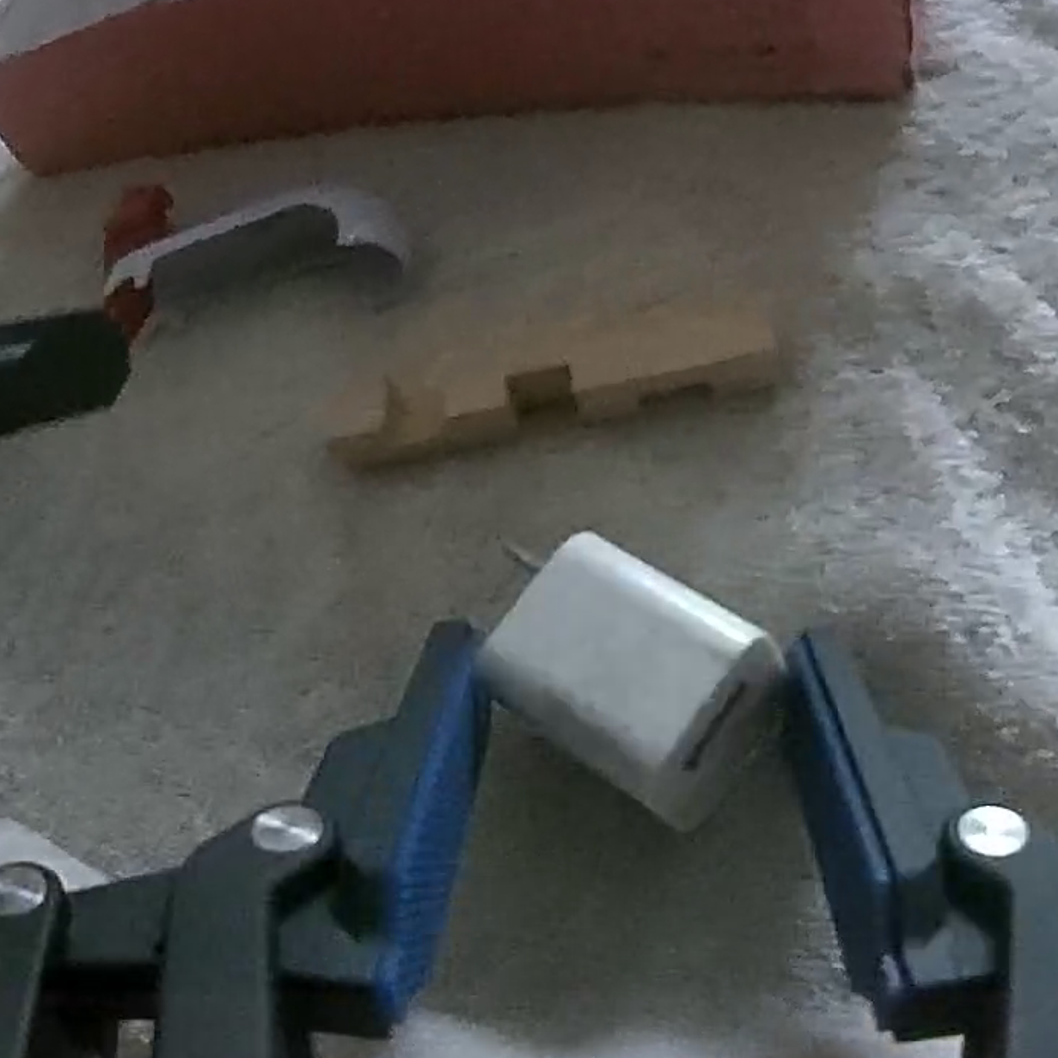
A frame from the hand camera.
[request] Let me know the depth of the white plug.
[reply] 10.2cm.
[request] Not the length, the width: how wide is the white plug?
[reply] 3.4cm.
